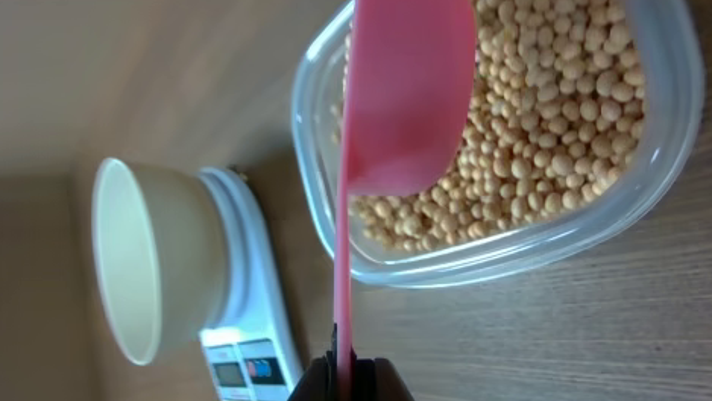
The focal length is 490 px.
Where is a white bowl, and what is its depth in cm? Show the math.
Location: (157, 230)
Edge pixels: (160, 169), (160, 354)
Size in the image = 354 - 169 = 185 px
Physical size ≈ 13.6 cm
Distance from the camera = focal length · physical size / size in the image = 490 · 13.6 / 185 = 36.0 cm
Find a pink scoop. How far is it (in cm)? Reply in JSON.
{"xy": [413, 28], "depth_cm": 11.1}
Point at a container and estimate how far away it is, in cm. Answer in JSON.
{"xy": [650, 18], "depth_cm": 12.0}
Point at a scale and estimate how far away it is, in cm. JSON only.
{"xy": [248, 344], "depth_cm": 41.6}
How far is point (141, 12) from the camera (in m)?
0.607
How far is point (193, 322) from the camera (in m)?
0.372
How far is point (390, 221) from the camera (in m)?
0.228
